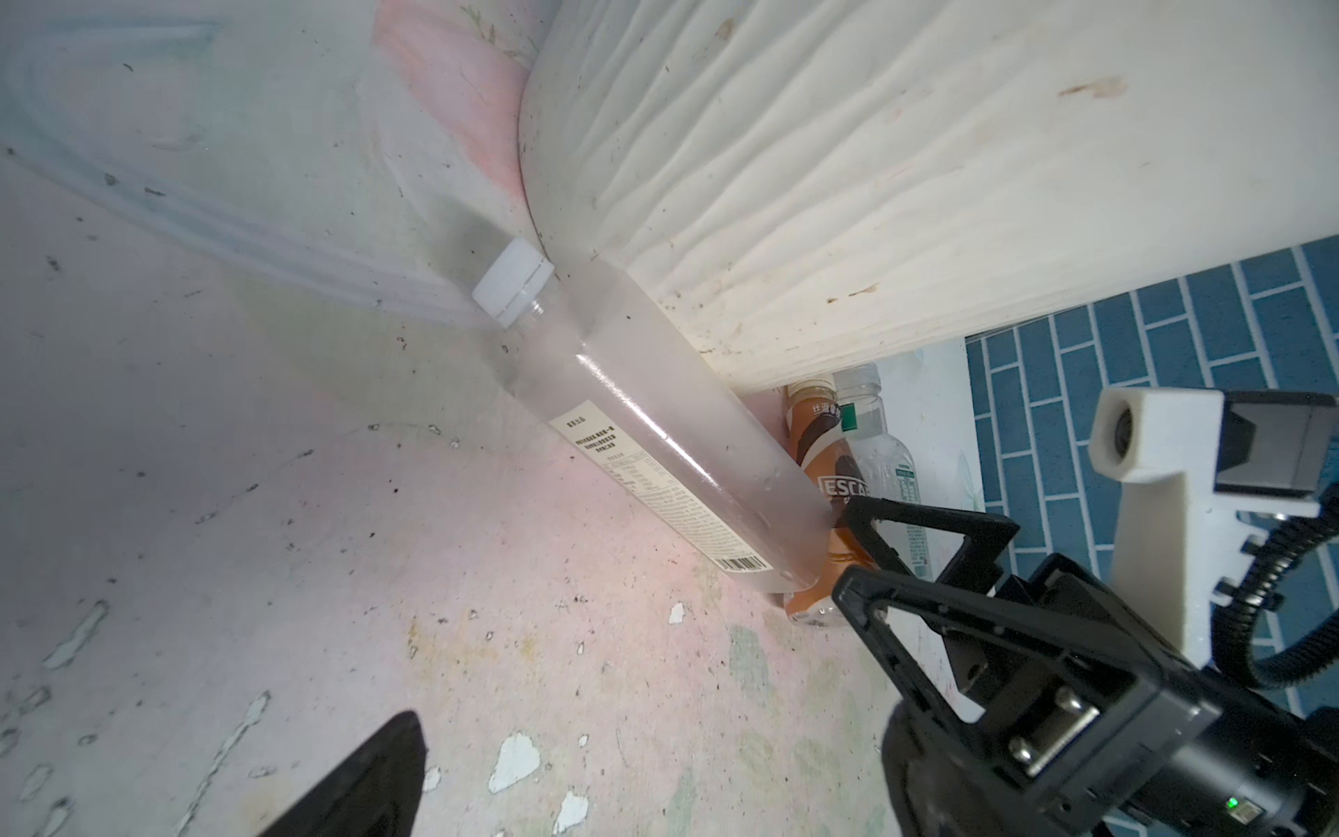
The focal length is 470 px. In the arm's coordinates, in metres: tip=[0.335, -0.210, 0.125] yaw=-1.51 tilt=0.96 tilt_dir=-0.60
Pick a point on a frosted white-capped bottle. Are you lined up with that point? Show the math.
Frosted white-capped bottle: pixel (651, 464)
Spot straight below the gripper: (446, 661)
Gap right in the picture ≈ 0.064 m
Gap up in the picture ≈ 0.072 m
Picture right, in the arm's axes = (cos(yaw), sin(yaw)) = (cos(-1.51), sin(-1.51)) = (0.061, -0.998)
Picture up, in the arm's axes = (-sin(yaw), cos(yaw)) = (0.998, 0.061)
Move = gap right × picture right + gap up × picture up = 0.064 × (0.061, -0.998) + 0.072 × (0.998, 0.061) = (0.076, -0.059) m
Target = tip + move = (0.335, -0.210) + (0.076, -0.059) = (0.411, -0.269) m
Length of the move = √(0.076² + (-0.059)²) = 0.096 m
Lined up (within 0.02 m)? 0.096 ≥ 0.02, so no
